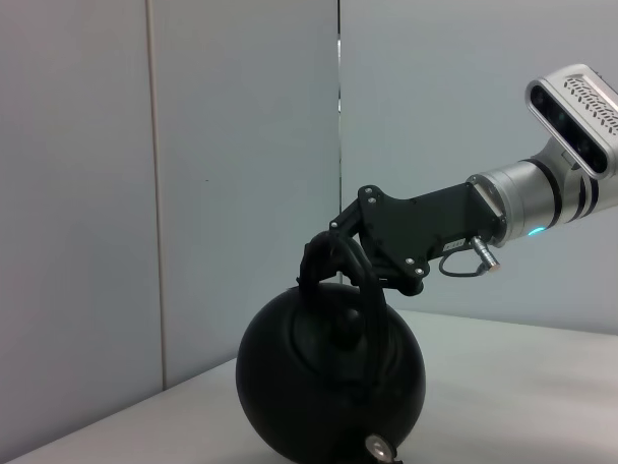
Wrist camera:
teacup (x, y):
not visible
distance the surface at x=286, y=349 to the tilted teapot near x=327, y=383:
3 cm
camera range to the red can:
red can not found
